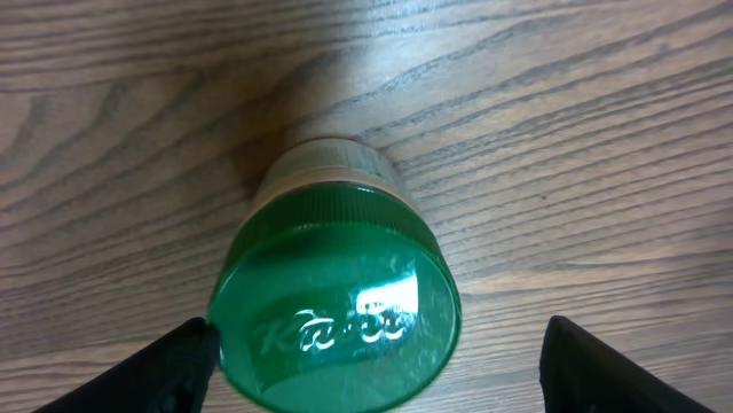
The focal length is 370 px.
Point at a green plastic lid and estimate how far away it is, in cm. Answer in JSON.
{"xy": [335, 311], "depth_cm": 9.2}
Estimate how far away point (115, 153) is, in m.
0.155
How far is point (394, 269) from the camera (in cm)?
8.9
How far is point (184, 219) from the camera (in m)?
0.170
